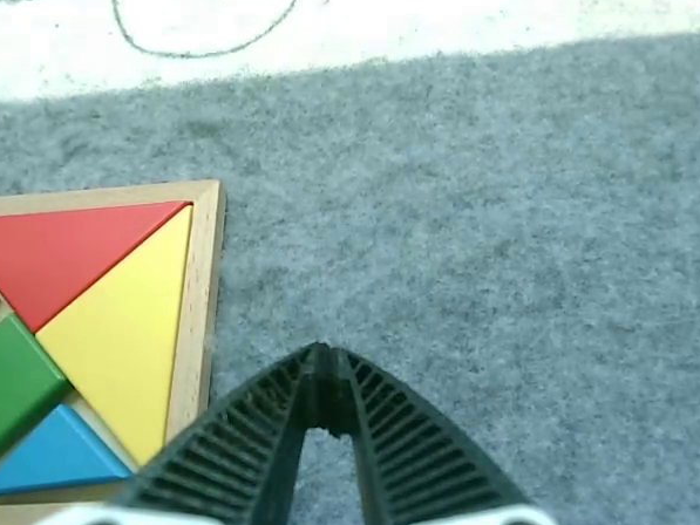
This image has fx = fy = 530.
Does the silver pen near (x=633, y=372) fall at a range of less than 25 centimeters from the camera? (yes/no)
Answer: can't see any silver pen
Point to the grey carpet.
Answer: (x=502, y=212)
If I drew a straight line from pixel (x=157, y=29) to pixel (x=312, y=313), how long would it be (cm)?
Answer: 16.9
